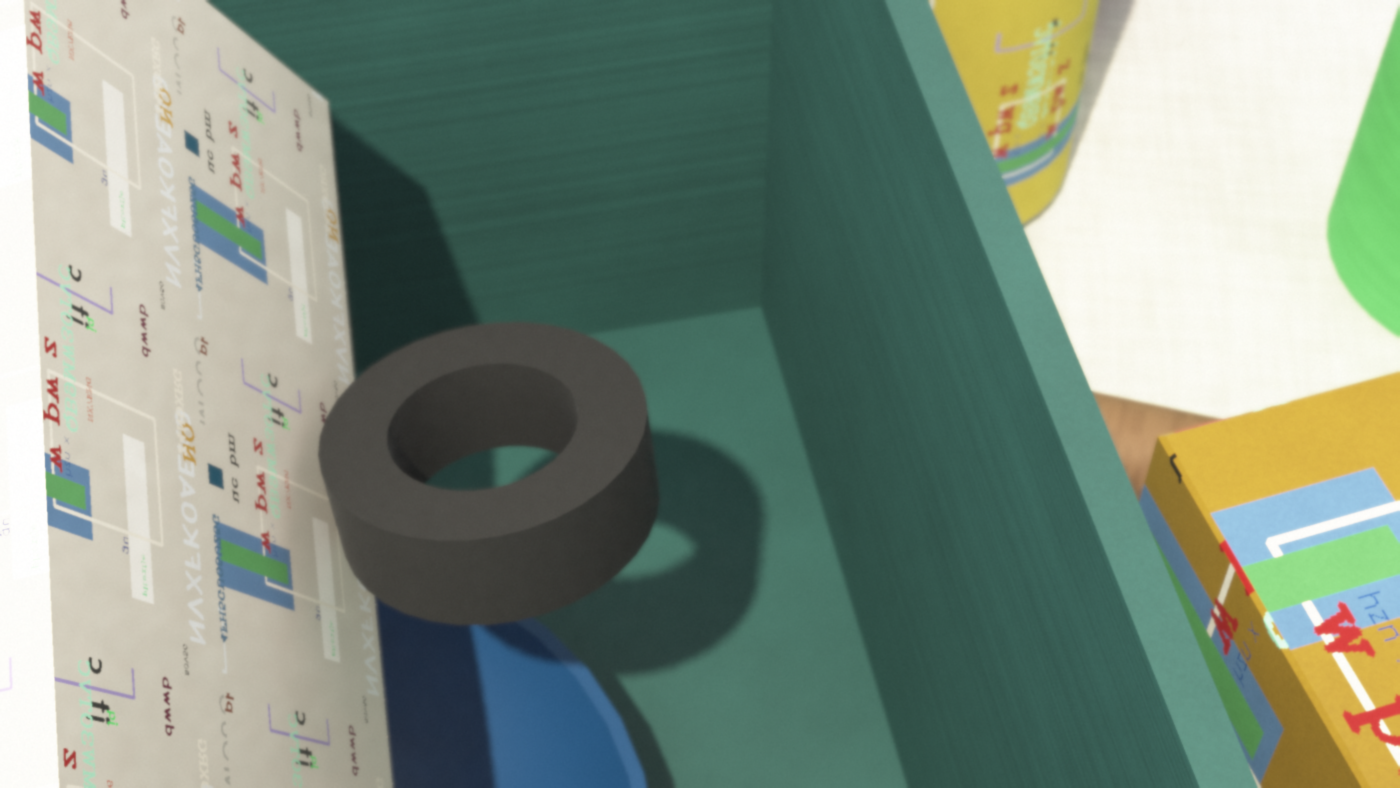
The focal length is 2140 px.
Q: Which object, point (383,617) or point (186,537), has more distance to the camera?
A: Point (383,617) lies farther out.
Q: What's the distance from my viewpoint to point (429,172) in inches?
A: Around 19.0 inches.
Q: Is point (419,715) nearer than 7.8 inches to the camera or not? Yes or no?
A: No
